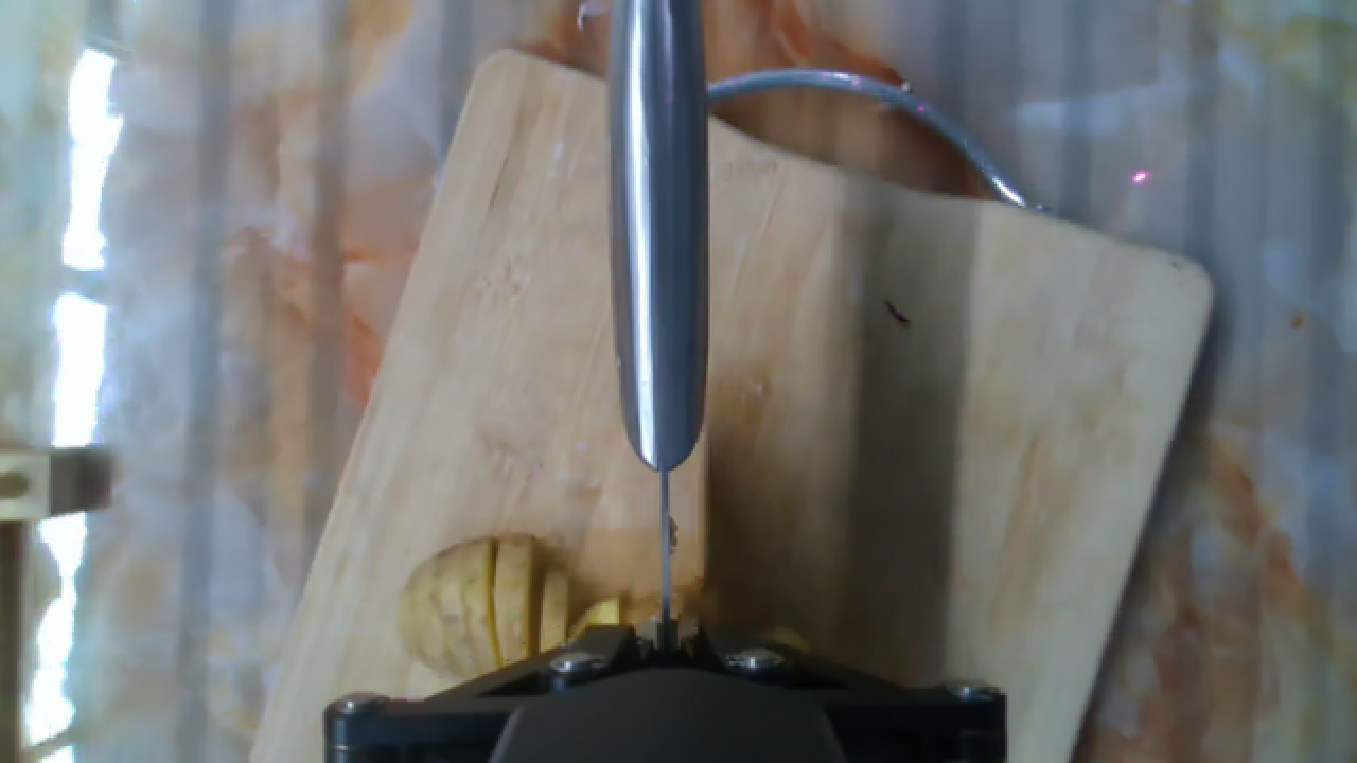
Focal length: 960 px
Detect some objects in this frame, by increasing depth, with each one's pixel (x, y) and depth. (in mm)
1. sliced potato: [459, 651], 275 mm
2. sliced potato: [514, 571], 278 mm
3. sliced potato: [420, 630], 279 mm
4. sliced potato: [476, 558], 281 mm
5. sliced potato: [554, 583], 283 mm
6. wooden cutting board: [940, 431], 288 mm

